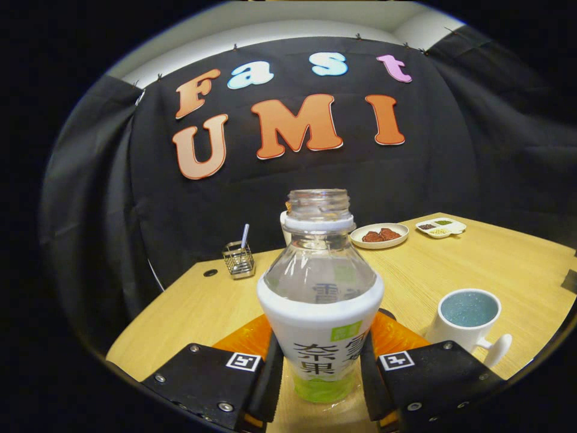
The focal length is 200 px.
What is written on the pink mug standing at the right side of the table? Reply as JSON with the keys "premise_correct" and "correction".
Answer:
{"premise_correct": false, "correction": "The mug on the right is white on the outside with a blue-green interior, not pink."}
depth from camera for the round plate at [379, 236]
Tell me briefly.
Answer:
Maybe 560 millimeters.
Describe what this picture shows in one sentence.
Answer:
A fisheye view shows a black two-jaw gripper around a clear plastic bottle at a light wooden table with a mug and dishes, in front of a black curtain with colourful letters reading "Fast UMI".
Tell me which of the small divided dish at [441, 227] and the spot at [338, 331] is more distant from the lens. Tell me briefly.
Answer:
I'd go with the small divided dish at [441, 227].
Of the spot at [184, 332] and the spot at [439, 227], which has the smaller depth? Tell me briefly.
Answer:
It's the spot at [184, 332].
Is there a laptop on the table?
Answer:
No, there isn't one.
